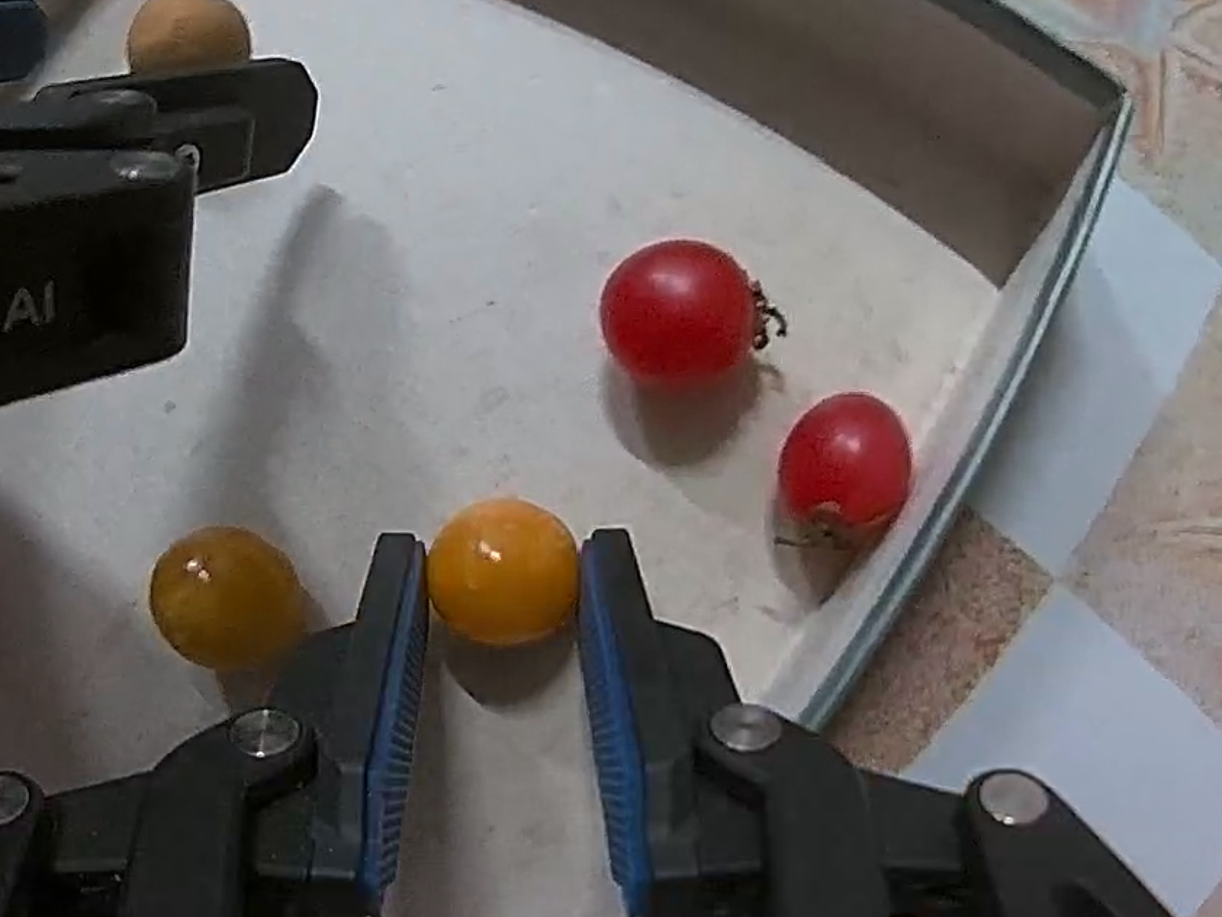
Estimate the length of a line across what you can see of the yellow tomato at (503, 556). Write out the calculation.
Physical span ≈ 2.1 cm
Edge pixels: (503, 498), (503, 650)
Span in the image = 650 - 498 = 152 px
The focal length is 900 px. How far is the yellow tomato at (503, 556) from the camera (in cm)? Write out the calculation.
Distance = focal length × physical span / span in the image = 900 × 2.1 / 152 = 12.4 cm
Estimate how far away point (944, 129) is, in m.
0.13
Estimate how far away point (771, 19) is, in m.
0.14
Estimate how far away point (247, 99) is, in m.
0.13
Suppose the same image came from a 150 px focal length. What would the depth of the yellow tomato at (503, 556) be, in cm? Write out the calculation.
Distance = focal length × physical span / span in the image = 150 × 2.1 / 152 = 2.1 cm
